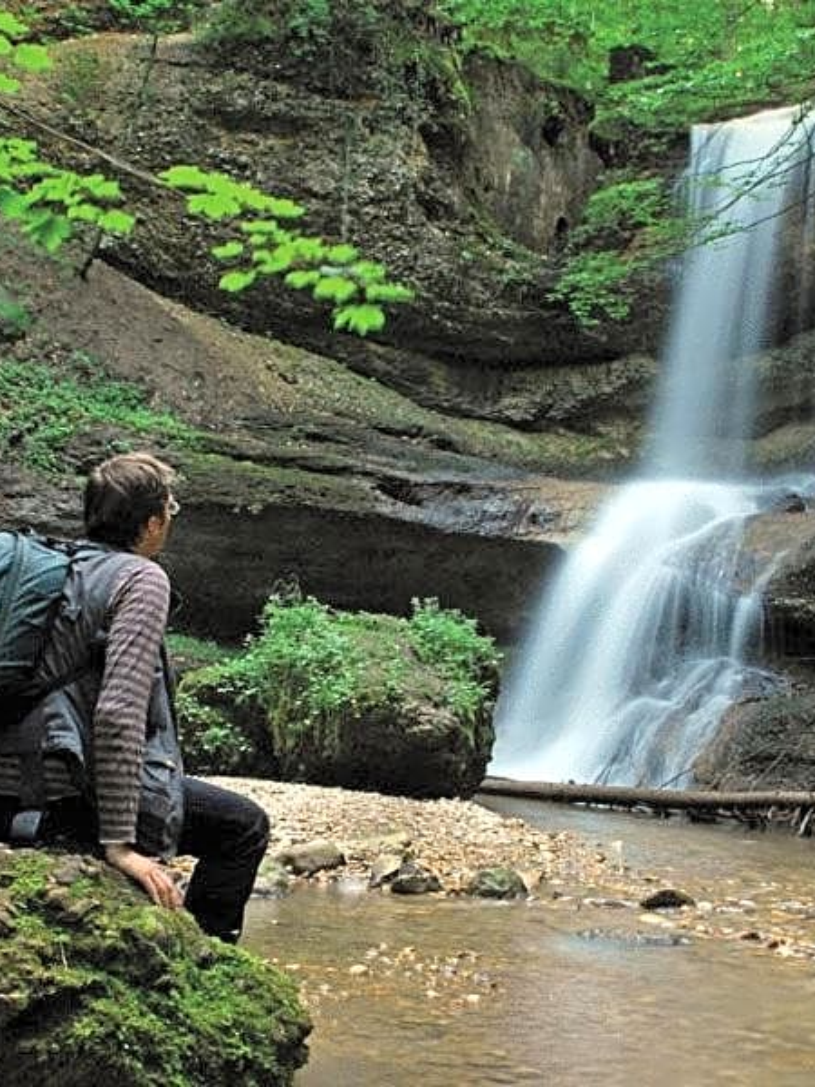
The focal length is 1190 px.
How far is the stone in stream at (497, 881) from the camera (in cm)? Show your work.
Endpoints: (465, 889), (528, 889)
Physical size ~ 31.2 cm
Size in pixels = 528 - 465 = 63 px
Depth = focal length * physical size / size in pixels = 1190 * 31.2 / 63 = 589.3 cm
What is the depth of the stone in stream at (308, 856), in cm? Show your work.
Endpoints: (282, 865), (343, 851)
Physical size ~ 33.1 cm
Size in pixels = sqrt((343 - 282)**2 + (865 - 851)**2) = 63 px
Depth = focal length * physical size / size in pixels = 1190 * 33.1 / 63 = 625.2 cm
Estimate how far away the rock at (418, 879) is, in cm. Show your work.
Endpoints: (389, 884), (441, 884)
Physical size ~ 26.1 cm
Size in pixels = 441 - 389 = 52 px
Depth = focal length * physical size / size in pixels = 1190 * 26.1 / 52 = 597.3 cm
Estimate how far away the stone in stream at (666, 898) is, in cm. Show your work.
Endpoints: (639, 901), (692, 898)
Physical size ~ 25.6 cm
Size in pixels = sqrt((692 - 639)**2 + (901 - 898)**2) = 53 px
Depth = focal length * physical size / size in pixels = 1190 * 25.6 / 53 = 574.8 cm
